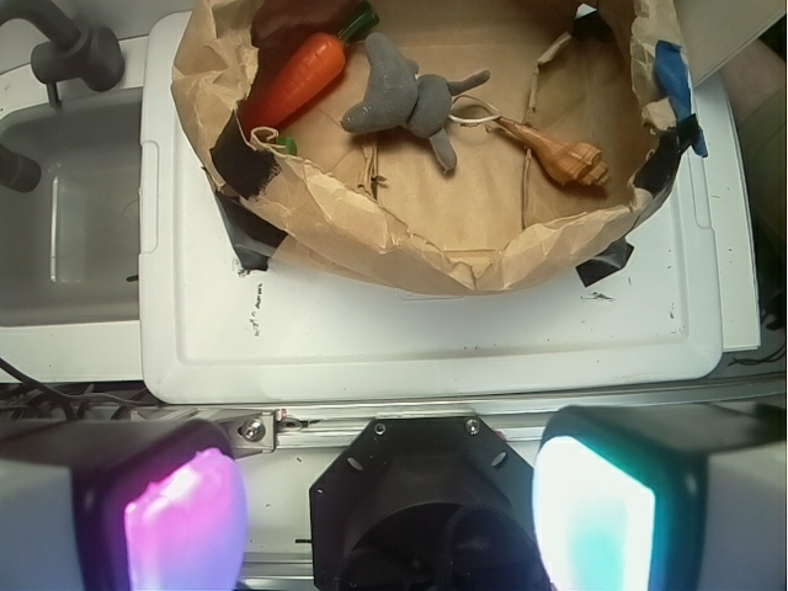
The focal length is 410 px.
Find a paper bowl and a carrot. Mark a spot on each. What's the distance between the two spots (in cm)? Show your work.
Paper bowl: at (406, 239), depth ~ 15.5 cm
Carrot: at (297, 75), depth ~ 26.5 cm
Gap across the image ~ 14.2 cm
Depth gap = 26.5 - 15.5 = 11.0 cm
Total distance = sqrt(gap across the image**2 + depth gap**2) = sqrt(14.2**2 + 11.0**2) = 18.0 cm
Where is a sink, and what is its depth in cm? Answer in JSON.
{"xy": [68, 234], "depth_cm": 29.2}
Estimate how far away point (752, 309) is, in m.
0.27
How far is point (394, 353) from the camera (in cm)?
27.4
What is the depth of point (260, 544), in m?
0.27
